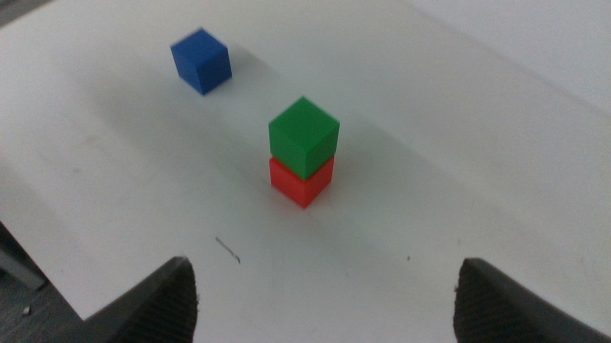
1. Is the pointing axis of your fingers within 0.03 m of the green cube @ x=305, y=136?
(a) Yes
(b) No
(b) No
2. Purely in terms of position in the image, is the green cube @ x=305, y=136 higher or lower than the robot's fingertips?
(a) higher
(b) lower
(a) higher
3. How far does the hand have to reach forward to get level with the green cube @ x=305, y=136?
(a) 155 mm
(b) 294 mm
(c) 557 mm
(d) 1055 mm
(b) 294 mm
